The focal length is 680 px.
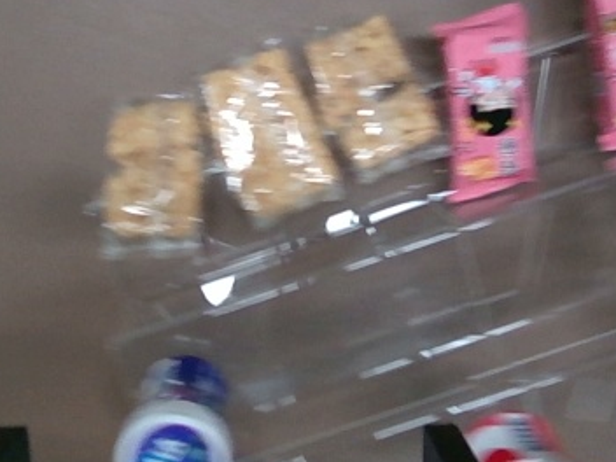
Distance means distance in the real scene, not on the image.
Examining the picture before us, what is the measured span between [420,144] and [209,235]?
0.17 meters

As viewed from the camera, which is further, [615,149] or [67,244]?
[67,244]

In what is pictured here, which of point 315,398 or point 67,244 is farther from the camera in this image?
point 315,398

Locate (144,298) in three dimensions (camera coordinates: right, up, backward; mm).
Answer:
(-124, -51, -506)

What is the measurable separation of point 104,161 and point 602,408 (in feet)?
1.43

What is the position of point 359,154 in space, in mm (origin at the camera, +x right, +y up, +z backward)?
(33, 51, -447)

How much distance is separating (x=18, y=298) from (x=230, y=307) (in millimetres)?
160

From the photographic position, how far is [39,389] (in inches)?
20.23

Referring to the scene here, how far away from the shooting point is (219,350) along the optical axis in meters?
0.52

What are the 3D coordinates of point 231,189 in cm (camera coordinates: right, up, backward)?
(-5.3, 2.8, -46.0)

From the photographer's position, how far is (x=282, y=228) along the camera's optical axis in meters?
0.50

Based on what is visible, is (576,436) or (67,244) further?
(576,436)

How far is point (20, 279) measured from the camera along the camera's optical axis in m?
0.50

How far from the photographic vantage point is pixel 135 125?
458mm

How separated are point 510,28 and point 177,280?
0.957 feet

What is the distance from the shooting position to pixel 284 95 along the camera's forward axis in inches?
17.84

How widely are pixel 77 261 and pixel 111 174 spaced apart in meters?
0.07

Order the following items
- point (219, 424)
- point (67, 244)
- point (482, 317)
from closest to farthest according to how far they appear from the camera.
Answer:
point (219, 424) < point (67, 244) < point (482, 317)

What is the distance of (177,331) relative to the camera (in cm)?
51.3

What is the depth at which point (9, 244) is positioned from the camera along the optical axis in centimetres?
49.1

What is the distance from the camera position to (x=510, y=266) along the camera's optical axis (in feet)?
1.72

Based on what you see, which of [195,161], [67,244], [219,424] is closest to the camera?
[219,424]

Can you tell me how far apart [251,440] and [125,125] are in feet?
0.86
